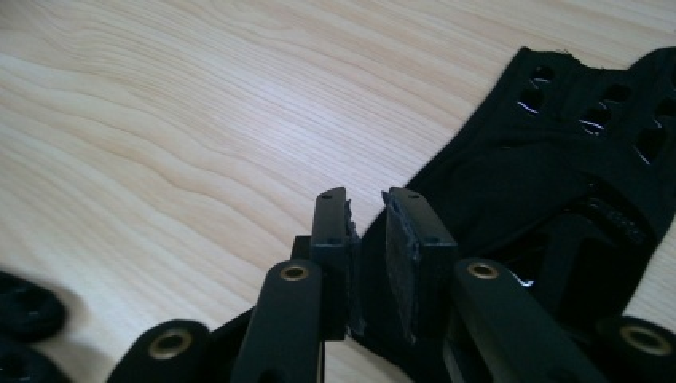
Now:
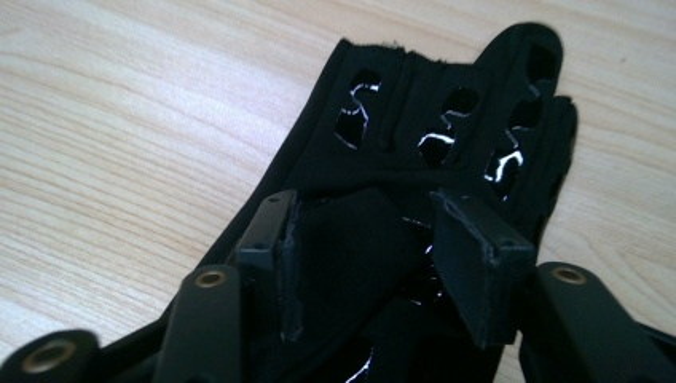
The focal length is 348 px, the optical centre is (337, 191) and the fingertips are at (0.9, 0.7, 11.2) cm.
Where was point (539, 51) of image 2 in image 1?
out of view
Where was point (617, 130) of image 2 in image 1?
out of view
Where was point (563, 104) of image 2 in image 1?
out of view
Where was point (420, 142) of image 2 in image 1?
[582, 117]
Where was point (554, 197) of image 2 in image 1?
out of view
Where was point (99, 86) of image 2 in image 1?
[340, 64]
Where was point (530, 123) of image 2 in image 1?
[672, 114]
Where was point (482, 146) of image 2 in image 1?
[632, 124]
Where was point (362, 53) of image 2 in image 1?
[539, 56]
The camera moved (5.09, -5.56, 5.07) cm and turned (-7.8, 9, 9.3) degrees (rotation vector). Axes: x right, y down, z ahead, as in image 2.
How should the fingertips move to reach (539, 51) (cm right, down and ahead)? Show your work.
In image 1: out of view, so can't triangulate
Depth: about 14.6 cm
Right of the camera = (x - centre x) * depth / focal length = (539 - 337) * 14.6 / 348 = 8.5 cm
Down from the camera = (y - centre y) * depth / focal length = (51 - 191) * 14.6 / 348 = -5.9 cm
From the fingertips = (right, down, depth) - fingertips = (8.5, -5.9, 14.6) - (0.9, 0.7, 11.2) = (7.6, -6.6, 3.4) cm
Would closing now pinch that exact spot? no
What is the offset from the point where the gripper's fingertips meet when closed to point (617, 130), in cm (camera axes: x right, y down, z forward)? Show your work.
In image 1: out of view, so can't triangulate
Depth: about 14.5 cm
Right of the camera = (x - centre x) * depth / focal length = (617 - 337) * 14.5 / 348 = 11.7 cm
Down from the camera = (y - centre y) * depth / focal length = (130 - 191) * 14.5 / 348 = -2.5 cm
From the fingertips = (right, down, depth) - fingertips = (11.7, -2.5, 14.5) - (0.9, 0.7, 11.2) = (10.8, -3.2, 3.3) cm
Would closing now pinch that exact spot? no
